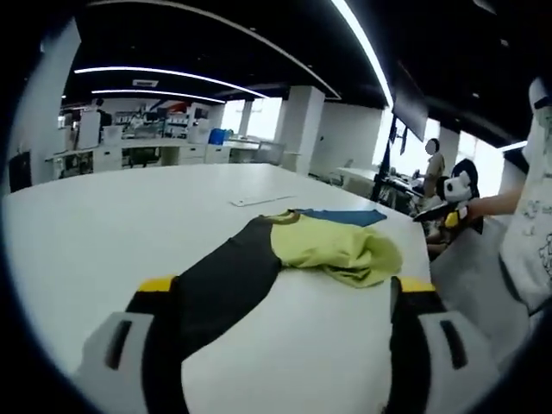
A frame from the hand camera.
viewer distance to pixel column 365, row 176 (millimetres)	2419
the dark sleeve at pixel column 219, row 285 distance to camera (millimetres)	243
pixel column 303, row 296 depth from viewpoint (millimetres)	261
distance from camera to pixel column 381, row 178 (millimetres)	1098
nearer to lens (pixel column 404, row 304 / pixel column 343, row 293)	pixel column 404, row 304
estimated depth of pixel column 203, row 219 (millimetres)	426
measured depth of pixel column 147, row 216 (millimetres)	360
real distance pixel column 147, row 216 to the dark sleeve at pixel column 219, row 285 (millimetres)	285
